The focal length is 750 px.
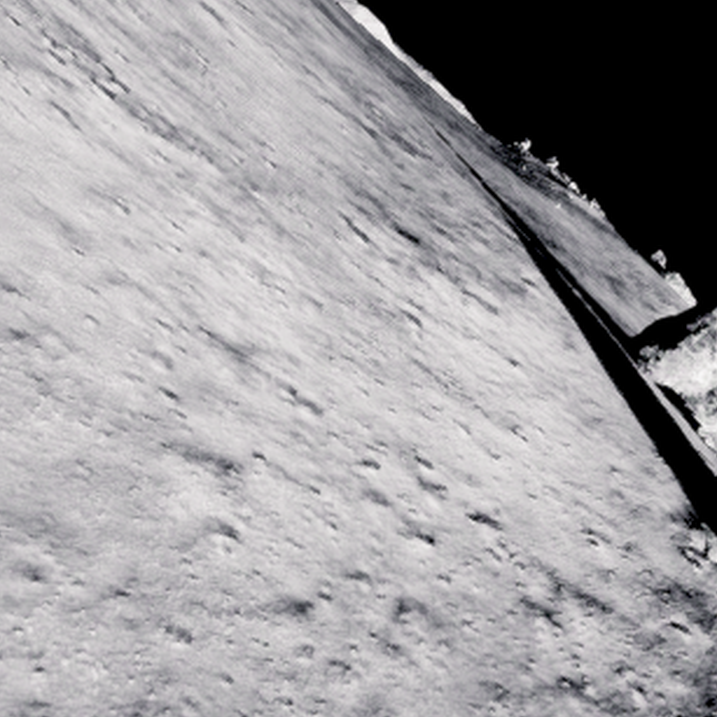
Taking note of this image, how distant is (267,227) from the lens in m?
19.9

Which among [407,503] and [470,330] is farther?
[470,330]

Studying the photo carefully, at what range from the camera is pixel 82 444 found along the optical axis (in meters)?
11.7

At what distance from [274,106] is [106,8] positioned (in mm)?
6191

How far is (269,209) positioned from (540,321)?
16.1m

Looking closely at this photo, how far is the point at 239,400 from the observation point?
49.3 feet

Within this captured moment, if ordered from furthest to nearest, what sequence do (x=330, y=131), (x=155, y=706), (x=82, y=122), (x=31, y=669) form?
(x=330, y=131) > (x=82, y=122) > (x=155, y=706) > (x=31, y=669)

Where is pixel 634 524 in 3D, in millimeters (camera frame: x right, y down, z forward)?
(9541, 5720, 24806)

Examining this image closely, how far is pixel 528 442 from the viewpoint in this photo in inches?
929

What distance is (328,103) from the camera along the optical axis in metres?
29.6

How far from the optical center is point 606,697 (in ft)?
56.9

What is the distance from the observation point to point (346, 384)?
18281 mm

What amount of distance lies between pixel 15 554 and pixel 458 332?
57.5 feet

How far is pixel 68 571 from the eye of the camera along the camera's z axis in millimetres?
10153

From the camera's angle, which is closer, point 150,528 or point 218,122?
point 150,528

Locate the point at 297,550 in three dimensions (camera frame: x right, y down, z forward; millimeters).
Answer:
(-1048, 3478, 13604)

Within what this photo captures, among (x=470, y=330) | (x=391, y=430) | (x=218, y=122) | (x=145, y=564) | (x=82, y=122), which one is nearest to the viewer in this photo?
(x=145, y=564)

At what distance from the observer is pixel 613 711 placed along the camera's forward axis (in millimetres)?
17116

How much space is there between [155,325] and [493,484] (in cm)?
1047

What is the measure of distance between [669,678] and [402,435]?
33.2 ft

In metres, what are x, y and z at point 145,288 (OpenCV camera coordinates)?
(-4.01, -1.33, 14.85)

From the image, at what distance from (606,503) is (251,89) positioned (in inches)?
701

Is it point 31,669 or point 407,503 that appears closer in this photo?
point 31,669
